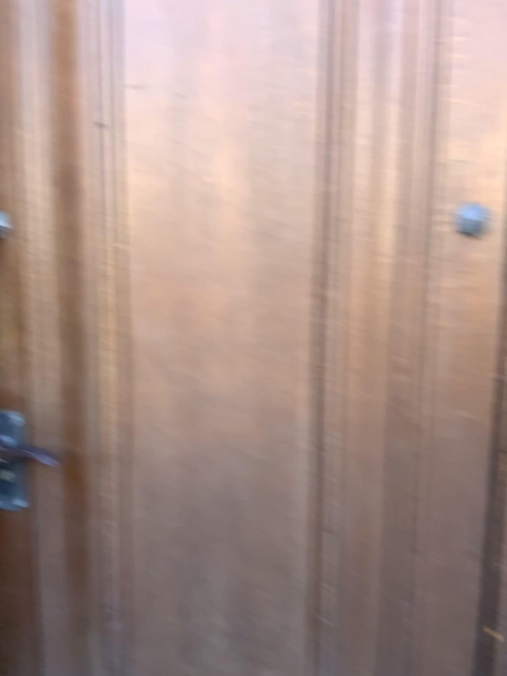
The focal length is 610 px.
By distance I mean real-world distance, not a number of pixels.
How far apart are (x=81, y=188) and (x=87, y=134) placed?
104 mm

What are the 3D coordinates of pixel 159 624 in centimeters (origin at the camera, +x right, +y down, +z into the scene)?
(-21, 62, 133)

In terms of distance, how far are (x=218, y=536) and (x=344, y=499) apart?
0.28m

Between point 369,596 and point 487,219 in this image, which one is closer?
point 487,219

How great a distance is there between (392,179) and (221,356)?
472 mm

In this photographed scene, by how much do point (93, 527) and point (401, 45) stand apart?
113 centimetres

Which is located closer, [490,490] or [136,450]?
[490,490]

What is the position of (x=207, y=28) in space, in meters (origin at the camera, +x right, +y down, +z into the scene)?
(-0.09, -0.58, 1.16)

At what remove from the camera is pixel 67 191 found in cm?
124

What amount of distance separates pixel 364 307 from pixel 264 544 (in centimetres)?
53

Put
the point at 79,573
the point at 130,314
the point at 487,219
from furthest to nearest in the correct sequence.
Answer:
the point at 79,573
the point at 130,314
the point at 487,219

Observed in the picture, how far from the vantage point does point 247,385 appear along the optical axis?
4.07 ft

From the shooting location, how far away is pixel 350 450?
121 centimetres

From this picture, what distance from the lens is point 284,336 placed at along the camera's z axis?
1.22 m

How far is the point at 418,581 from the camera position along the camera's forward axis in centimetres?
123

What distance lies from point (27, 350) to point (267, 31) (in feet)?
2.60

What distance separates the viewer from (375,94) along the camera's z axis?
44.4 inches

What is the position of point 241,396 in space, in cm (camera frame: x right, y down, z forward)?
(-2, 12, 124)

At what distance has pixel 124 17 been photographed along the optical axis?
1169 mm

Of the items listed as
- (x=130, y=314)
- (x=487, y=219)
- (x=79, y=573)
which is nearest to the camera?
(x=487, y=219)

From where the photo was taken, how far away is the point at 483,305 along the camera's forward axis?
45.4 inches

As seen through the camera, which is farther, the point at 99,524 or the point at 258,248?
the point at 99,524

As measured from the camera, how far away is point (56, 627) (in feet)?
4.45
